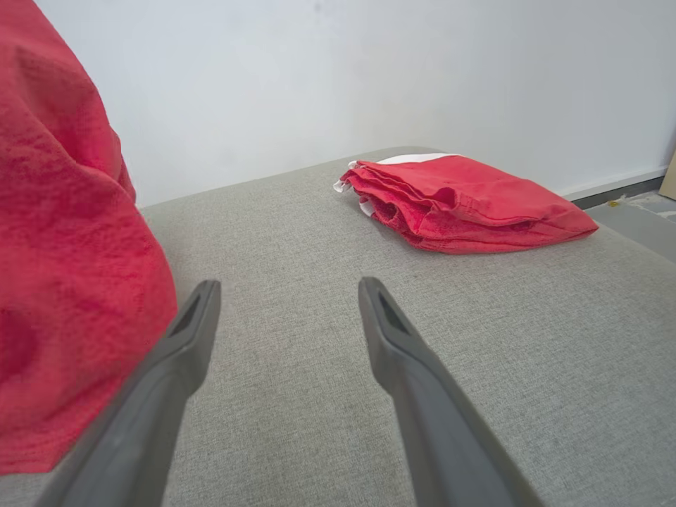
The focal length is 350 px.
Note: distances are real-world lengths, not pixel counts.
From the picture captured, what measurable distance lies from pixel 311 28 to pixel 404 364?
63.0 cm

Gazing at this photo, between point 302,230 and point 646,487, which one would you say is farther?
point 302,230

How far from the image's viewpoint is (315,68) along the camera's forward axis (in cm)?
60.2

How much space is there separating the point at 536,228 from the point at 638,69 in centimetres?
78.0

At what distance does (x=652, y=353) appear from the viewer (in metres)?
0.204

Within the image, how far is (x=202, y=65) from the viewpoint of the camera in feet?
1.801

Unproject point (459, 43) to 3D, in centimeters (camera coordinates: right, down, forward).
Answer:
(21.2, -36.9, 65.1)

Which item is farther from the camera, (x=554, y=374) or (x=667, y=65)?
(x=667, y=65)

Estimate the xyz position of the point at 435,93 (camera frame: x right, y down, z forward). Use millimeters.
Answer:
(179, -296, 679)

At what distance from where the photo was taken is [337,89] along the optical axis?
62.6 centimetres

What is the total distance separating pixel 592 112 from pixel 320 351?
34.51 inches

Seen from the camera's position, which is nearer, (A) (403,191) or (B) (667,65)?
(A) (403,191)

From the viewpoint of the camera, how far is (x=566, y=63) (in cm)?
72.4

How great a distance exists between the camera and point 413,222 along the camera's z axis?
265 millimetres

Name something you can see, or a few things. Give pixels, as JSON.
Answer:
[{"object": "hanging garment", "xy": [5, 233]}]

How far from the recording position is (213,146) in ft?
1.986

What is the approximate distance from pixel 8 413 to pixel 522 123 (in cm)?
88.7

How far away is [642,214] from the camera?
35.31 inches
